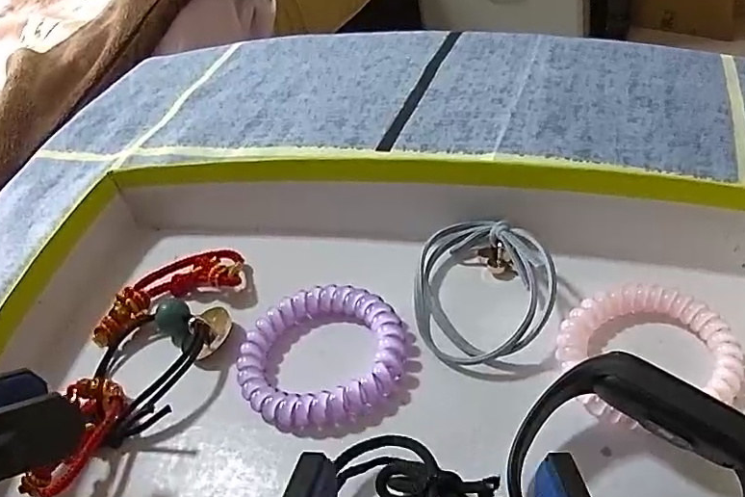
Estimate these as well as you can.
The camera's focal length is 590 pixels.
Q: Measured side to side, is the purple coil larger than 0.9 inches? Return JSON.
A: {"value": true}
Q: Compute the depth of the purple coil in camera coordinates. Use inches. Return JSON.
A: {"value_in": 6.6}
